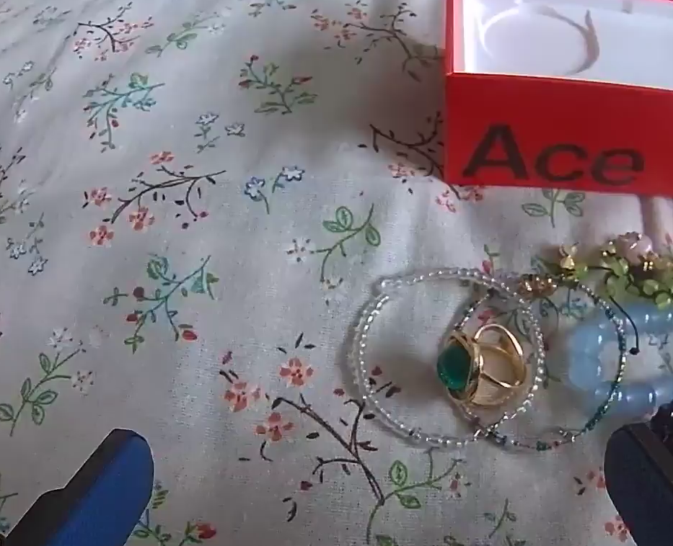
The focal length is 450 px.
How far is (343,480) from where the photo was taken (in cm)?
14.9

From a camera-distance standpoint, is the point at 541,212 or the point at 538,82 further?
the point at 541,212

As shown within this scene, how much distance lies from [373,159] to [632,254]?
0.11 meters

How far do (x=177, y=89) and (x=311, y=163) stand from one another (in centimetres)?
9.2

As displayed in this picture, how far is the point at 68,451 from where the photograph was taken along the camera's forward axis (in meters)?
0.16

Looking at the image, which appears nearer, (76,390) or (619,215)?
(76,390)

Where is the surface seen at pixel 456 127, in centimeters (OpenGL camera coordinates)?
(4.3, 5.3, -18.2)

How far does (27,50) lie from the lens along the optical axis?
0.962ft

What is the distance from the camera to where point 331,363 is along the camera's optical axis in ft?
0.56

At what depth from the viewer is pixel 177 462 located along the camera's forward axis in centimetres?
15.5

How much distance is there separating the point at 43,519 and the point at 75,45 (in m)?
0.30

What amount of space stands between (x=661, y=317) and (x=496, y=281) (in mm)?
65

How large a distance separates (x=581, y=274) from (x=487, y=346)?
4.7 centimetres

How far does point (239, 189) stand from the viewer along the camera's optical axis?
20.7 centimetres

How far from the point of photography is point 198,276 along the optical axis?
0.19 metres

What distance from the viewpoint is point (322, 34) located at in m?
0.26

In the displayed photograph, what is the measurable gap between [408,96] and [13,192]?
7.85 inches

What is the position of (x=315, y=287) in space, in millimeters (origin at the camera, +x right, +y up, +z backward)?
(-7, -5, -186)

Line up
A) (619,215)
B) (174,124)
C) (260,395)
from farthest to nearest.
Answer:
(174,124) → (619,215) → (260,395)

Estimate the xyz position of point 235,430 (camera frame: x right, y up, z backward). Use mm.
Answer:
(-33, -50, -160)

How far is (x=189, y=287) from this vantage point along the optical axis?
18.6 centimetres

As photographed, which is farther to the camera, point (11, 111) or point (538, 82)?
point (11, 111)

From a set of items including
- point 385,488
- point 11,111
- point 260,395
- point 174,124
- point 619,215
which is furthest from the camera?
point 11,111
